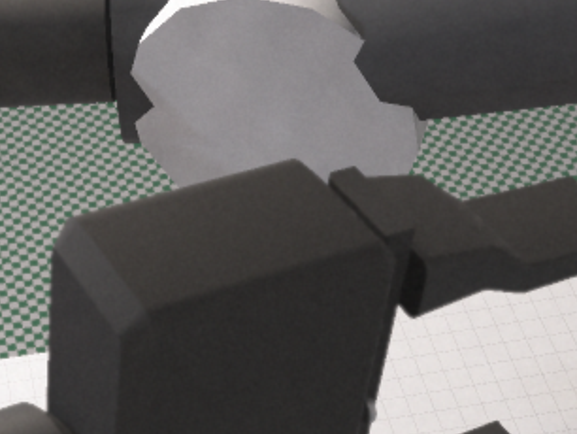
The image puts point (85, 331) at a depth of 24 centimetres.
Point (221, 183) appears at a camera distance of 26 centimetres.
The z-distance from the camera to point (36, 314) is 183 centimetres.
